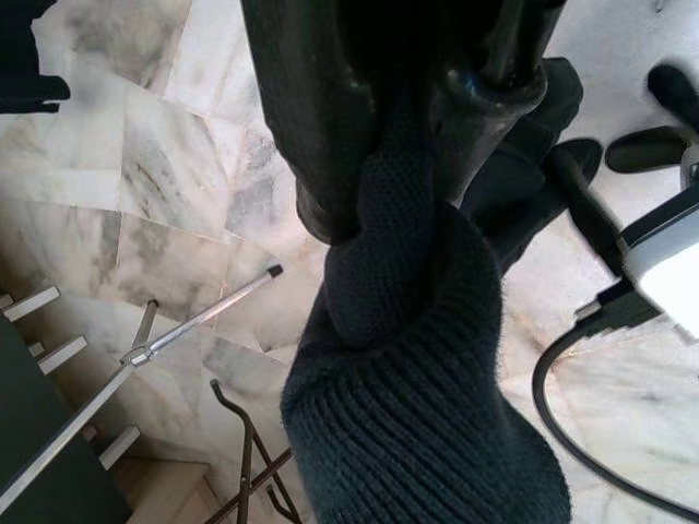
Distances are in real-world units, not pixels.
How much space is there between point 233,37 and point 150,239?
0.555 metres

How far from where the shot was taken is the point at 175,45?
899 mm

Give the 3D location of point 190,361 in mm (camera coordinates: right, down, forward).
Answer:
(-476, 277, 1300)

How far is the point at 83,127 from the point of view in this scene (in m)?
1.050

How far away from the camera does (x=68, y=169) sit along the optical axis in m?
1.122

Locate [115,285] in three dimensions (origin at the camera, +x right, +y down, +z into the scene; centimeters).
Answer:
(-67.8, 4.7, 125.4)

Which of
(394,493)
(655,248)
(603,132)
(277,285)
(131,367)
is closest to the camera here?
(394,493)

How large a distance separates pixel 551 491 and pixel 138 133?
1138 millimetres

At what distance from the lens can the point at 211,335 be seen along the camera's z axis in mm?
1224

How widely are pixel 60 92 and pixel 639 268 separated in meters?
1.071

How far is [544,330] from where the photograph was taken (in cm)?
93.3

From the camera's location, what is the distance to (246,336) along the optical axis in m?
1.185

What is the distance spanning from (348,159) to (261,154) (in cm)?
93.2

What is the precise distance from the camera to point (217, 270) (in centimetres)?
111.2

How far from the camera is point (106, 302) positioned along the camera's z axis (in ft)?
4.262

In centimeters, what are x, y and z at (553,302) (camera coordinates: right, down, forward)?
(42.0, 7.0, 89.9)

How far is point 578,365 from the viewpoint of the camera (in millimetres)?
931

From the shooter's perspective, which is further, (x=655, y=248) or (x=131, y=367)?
(x=131, y=367)

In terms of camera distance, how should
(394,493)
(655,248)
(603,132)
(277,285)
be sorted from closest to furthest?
(394,493) < (655,248) < (603,132) < (277,285)

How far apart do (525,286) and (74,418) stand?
92.6 centimetres

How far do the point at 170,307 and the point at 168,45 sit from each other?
670 millimetres

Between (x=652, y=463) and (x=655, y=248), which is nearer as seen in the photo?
(x=655, y=248)

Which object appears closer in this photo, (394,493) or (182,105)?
(394,493)
